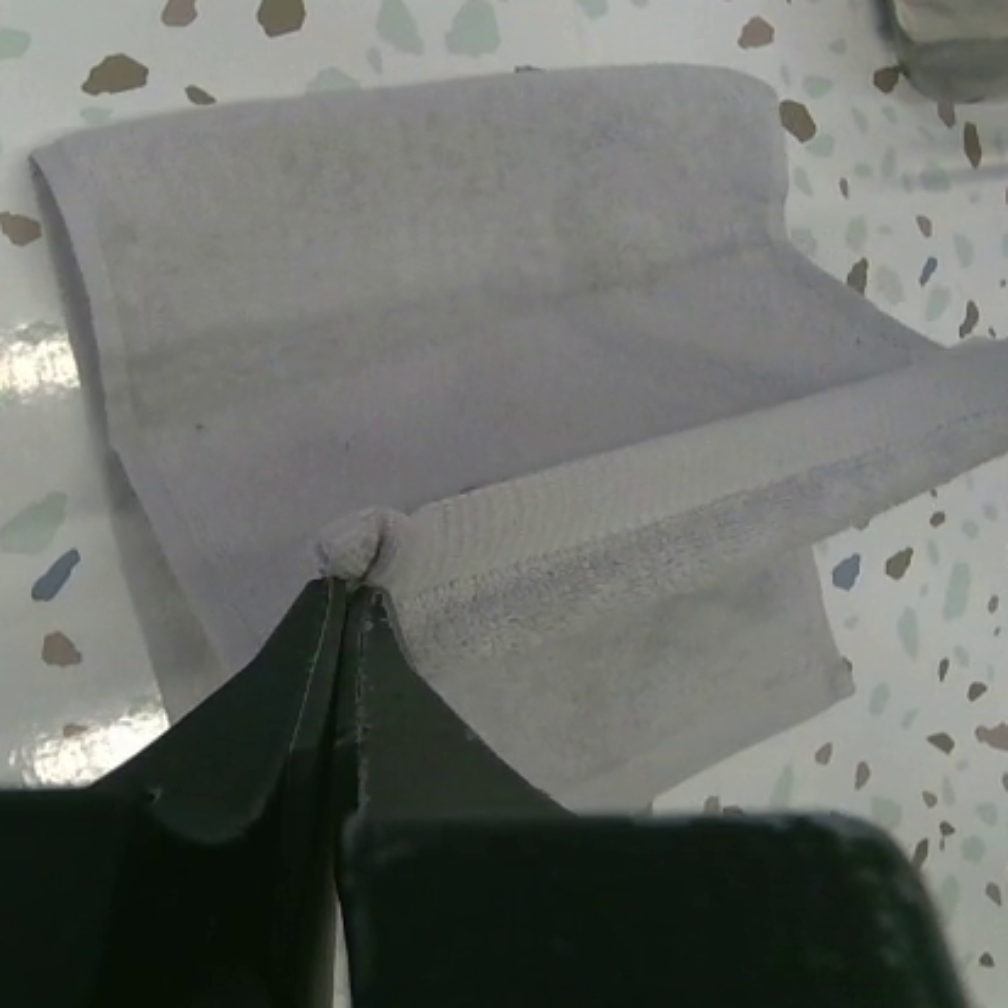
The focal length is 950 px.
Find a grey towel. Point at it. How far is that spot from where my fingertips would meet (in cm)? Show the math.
Where the fingertips would meet: at (345, 603), depth ≈ 14.8 cm
Grey towel: at (497, 334), depth ≈ 31.4 cm
Forward = object depth - fingertip depth = 31.4 - 14.8 = 16.6 cm
Right of the fingertips ≈ 4.1 cm
Down from the fingertips ≈ -6.1 cm
Distance = √(forward² + right² + down²) = √(16.6² + 4.1² + (-6.1)²) = 18.2 cm
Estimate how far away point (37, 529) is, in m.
0.252
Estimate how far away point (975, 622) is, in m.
0.419
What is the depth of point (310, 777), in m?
0.078
